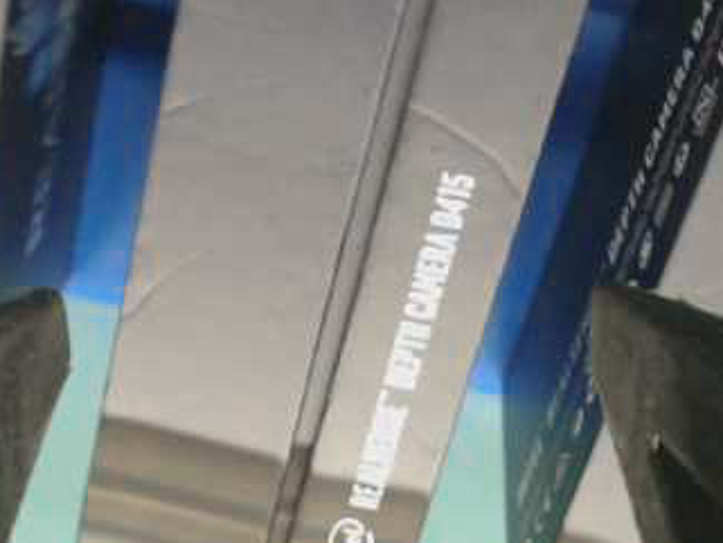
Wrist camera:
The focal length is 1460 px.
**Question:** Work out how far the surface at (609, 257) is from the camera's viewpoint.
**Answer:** roughly 248 millimetres

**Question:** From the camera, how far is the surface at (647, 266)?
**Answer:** roughly 221 millimetres

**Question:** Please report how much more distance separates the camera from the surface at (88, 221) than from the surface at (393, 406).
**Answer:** roughly 85 millimetres

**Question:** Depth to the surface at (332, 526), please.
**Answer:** roughly 234 millimetres

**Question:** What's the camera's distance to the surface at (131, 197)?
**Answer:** roughly 309 millimetres

